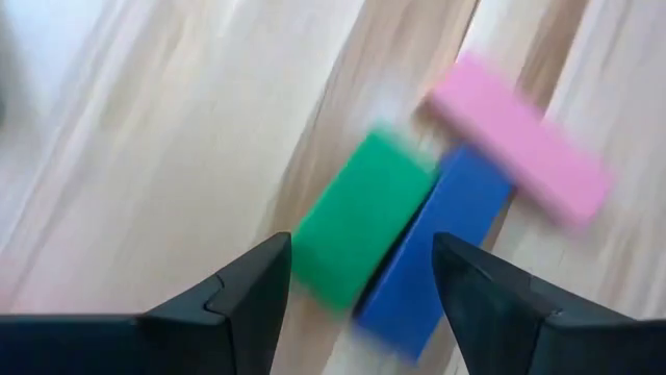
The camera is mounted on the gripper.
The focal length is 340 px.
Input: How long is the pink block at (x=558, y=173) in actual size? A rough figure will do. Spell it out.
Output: Seventy-six millimetres.
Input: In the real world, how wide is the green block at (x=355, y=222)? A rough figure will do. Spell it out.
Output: Twenty-eight millimetres.
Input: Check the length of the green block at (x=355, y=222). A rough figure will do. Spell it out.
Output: Fifty-eight millimetres.
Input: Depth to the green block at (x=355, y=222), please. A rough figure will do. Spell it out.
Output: One hundred twelve millimetres.
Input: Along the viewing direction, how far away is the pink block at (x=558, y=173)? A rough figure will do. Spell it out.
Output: One hundred twenty-five millimetres.
